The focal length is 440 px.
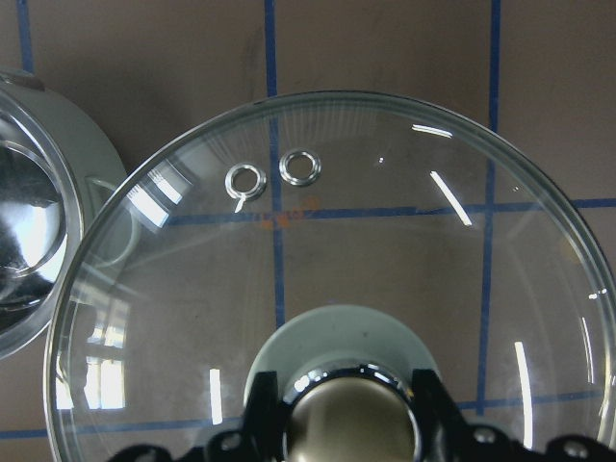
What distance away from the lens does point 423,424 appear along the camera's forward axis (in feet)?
0.451

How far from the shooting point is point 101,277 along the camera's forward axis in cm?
20.3

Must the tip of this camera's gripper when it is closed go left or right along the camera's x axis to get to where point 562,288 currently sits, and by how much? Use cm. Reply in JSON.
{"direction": "right", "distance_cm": 10.3}

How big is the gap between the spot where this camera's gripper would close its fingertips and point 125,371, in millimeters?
113

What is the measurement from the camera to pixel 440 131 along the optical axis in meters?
0.197

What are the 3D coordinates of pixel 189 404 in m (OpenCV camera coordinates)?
(-0.063, 0.089, 0.223)

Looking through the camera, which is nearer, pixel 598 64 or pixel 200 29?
pixel 200 29

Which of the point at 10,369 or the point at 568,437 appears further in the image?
the point at 10,369

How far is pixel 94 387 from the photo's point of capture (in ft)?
0.667

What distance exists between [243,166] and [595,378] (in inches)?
7.48

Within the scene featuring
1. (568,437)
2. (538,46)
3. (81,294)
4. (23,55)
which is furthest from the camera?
(538,46)

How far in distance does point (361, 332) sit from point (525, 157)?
0.354ft

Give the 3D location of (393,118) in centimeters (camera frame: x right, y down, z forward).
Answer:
(3.5, -4.8, 19.5)

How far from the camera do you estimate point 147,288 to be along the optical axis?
21.9 centimetres

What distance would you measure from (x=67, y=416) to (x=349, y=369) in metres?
0.140

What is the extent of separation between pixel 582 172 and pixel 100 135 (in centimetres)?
49.9

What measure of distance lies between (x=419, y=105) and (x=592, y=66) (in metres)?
0.403

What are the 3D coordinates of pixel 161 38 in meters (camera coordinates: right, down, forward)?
(-0.153, -0.191, 0.445)

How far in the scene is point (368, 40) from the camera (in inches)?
18.02

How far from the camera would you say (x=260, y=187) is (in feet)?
0.731

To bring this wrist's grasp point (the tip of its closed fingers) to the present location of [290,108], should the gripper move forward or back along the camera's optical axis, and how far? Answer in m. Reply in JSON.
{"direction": "forward", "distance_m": 0.033}

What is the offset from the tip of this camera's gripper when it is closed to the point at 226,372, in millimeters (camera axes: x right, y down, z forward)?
(-56, 15, 73)

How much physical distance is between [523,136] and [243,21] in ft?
1.047

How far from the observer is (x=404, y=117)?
194mm

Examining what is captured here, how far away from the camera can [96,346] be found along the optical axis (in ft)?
0.673

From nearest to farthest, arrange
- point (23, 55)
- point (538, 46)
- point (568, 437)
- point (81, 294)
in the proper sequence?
point (568, 437), point (81, 294), point (23, 55), point (538, 46)
